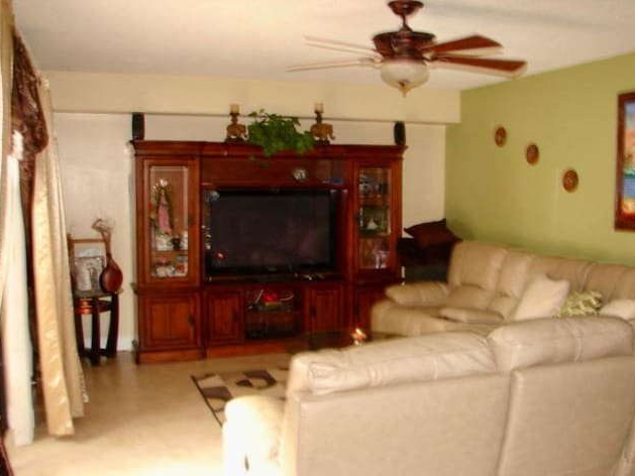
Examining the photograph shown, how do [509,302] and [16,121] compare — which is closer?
[16,121]

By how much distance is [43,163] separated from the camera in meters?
4.02

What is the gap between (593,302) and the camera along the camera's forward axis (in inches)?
168

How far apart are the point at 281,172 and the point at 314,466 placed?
4.60 m

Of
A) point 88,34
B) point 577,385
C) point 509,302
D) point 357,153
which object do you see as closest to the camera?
point 577,385

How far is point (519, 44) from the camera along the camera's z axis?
15.2ft

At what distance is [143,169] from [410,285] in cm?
249

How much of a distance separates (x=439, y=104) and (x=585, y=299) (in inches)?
120

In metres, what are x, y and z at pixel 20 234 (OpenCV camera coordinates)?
(-1.69, -0.02, 3.93)

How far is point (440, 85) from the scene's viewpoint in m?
6.48

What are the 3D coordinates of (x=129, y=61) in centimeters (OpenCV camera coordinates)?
(-143, -135, 525)

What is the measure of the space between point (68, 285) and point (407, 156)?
3.84 meters

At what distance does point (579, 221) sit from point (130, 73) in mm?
3861

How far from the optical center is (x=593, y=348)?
8.61ft

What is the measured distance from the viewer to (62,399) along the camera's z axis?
13.2 feet

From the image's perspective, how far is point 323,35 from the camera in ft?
14.3

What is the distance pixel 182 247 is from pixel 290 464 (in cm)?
395

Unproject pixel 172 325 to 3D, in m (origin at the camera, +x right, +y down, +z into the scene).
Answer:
(-1.24, 0.75, 5.89)

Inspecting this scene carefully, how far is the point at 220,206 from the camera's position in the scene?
612 cm

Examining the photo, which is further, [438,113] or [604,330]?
[438,113]

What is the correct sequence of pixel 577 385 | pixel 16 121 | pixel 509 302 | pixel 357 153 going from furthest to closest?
1. pixel 357 153
2. pixel 509 302
3. pixel 16 121
4. pixel 577 385

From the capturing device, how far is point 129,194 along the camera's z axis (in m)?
6.20

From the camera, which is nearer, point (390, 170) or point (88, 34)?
point (88, 34)
